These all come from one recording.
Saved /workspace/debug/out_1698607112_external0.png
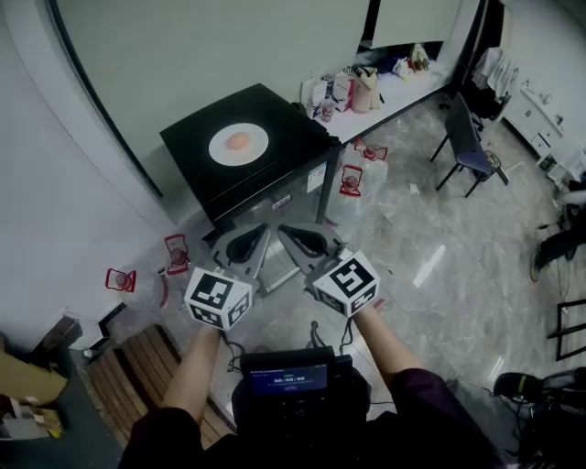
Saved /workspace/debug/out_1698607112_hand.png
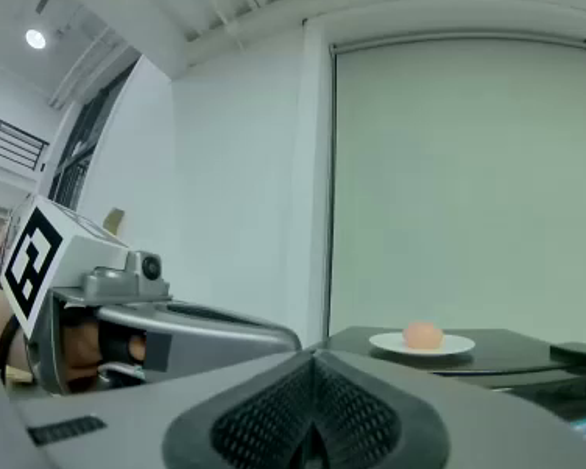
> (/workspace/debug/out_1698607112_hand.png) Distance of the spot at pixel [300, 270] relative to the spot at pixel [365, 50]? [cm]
About 132.7 centimeters
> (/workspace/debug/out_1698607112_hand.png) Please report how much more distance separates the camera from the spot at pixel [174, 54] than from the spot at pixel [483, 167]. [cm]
About 66.4 centimeters
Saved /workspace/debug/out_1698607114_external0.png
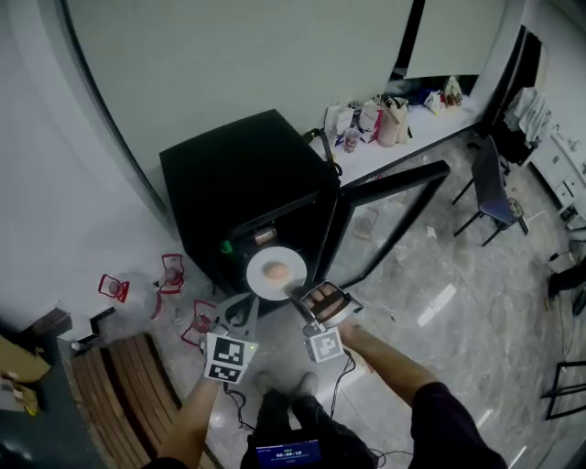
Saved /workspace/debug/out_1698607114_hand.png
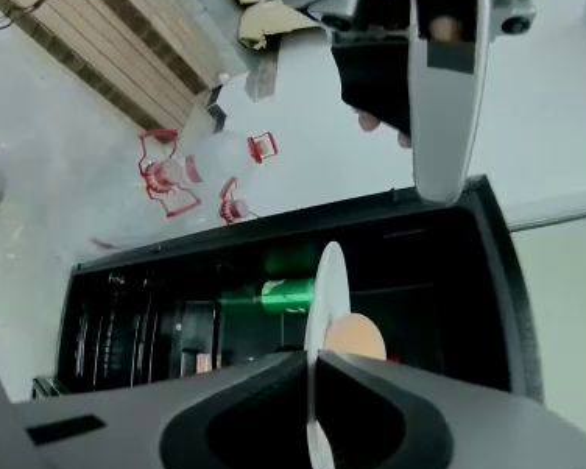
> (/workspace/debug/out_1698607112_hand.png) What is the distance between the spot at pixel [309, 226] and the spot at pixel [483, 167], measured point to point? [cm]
About 78.3 centimeters
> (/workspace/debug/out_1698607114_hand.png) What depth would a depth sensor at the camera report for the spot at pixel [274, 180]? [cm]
About 105.1 centimeters
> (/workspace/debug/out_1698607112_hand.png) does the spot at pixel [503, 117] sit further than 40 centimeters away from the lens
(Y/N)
Y
